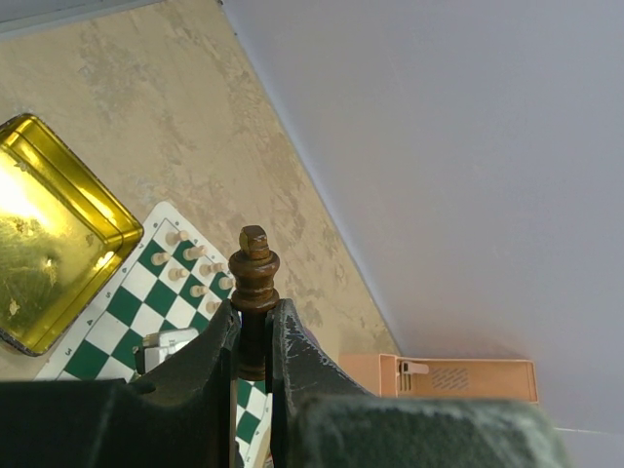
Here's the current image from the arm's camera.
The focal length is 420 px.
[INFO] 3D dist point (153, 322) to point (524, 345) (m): 0.757
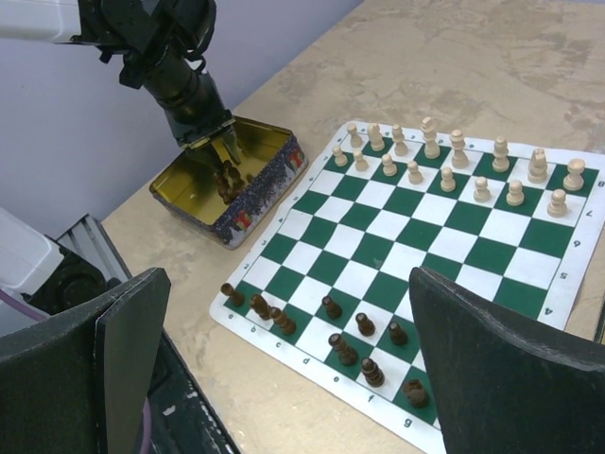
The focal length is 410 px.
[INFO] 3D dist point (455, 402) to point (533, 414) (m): 0.037
